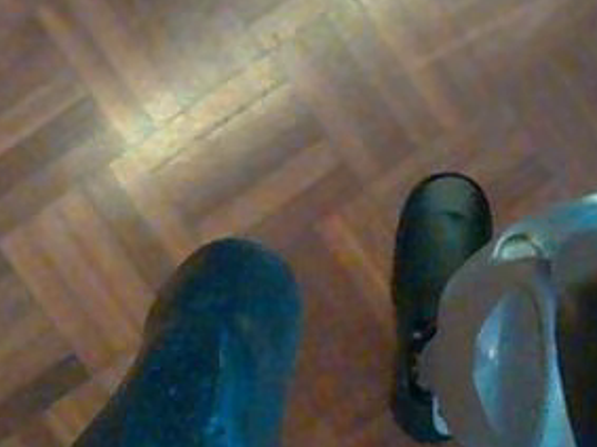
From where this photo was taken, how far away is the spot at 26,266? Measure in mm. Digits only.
673
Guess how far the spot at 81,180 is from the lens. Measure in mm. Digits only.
668
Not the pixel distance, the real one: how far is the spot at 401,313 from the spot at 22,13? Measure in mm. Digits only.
369
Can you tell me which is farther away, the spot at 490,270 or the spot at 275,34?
spot at 275,34
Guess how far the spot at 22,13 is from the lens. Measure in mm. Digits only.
669
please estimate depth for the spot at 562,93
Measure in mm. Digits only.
638
